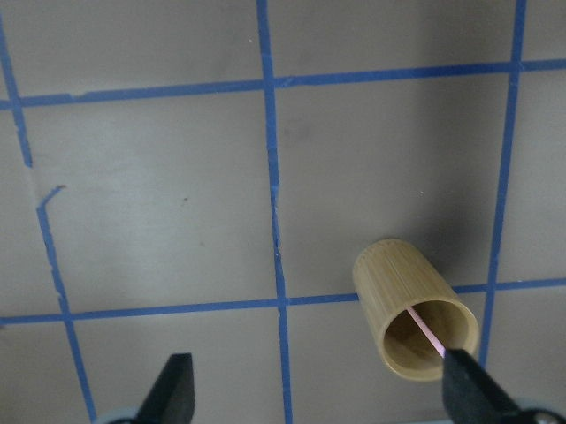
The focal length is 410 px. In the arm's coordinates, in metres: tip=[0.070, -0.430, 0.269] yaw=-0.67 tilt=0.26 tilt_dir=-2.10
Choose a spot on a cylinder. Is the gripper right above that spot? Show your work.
Cylinder: at (395, 278)
Where the gripper would land: (285, 177)
Error right in the image ≈ 0.099 m
Error up in the image ≈ -0.083 m
Image right, in the arm's axes = (cos(yaw), sin(yaw)) = (cos(-0.67), sin(-0.67)) = (0.784, -0.621)
Image up, in the arm's axes = (-sin(yaw), cos(yaw)) = (0.621, 0.784)
Move = error right * image right + error up * image up = 0.099 * (0.784, -0.621) + (-0.083) * (0.621, 0.784) = (0.026, -0.127) m
Goal = tip + move = (0.070, -0.430) + (0.026, -0.127) = (0.096, -0.557) m
Length of the move = sqrt(0.026^2 + (-0.127)^2) = 0.130 m
Lined up (within 0.02 m)? 0.130 >= 0.02, so no
